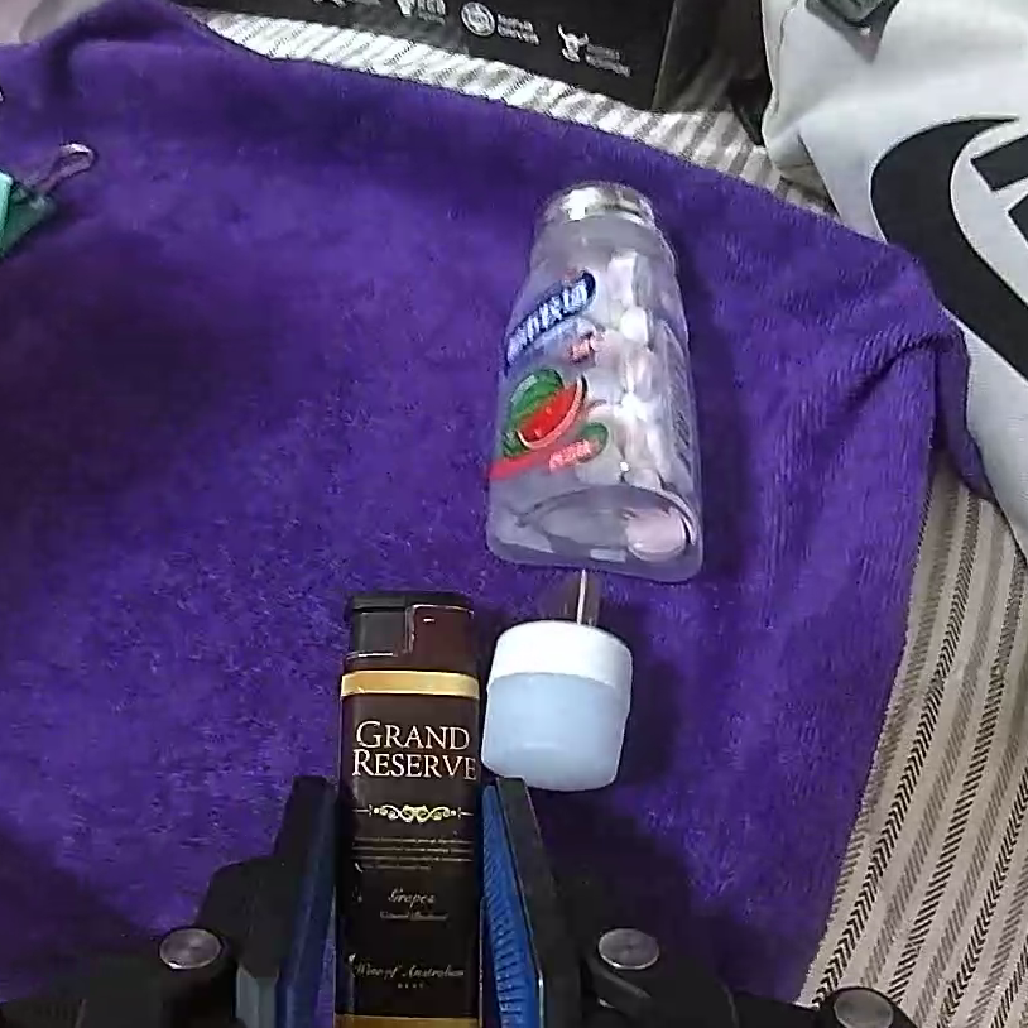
How broad is the cap near (555, 706) in inches? A rough figure will do. Leave out the unit.
Answer:
1
Say the depth of the cap near (555, 706). Answer in inches. A rough figure will do. Leave out the unit.
Answer:
5
Let me know the depth of the lighter near (409, 829). Answer in inches. A rough figure will do. Leave out the unit.
Answer:
5
